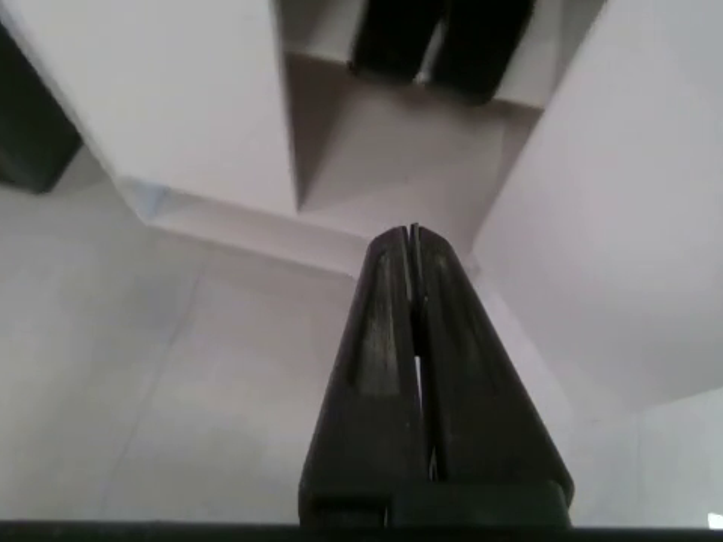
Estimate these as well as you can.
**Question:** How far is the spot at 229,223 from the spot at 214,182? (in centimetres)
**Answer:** 12.2

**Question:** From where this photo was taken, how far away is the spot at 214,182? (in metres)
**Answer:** 0.722

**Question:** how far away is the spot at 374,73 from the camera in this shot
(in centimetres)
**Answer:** 52.7

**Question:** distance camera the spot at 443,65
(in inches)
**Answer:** 20.7

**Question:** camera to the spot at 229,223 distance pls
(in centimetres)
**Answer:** 83.3

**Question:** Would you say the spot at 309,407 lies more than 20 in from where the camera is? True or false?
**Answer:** True.

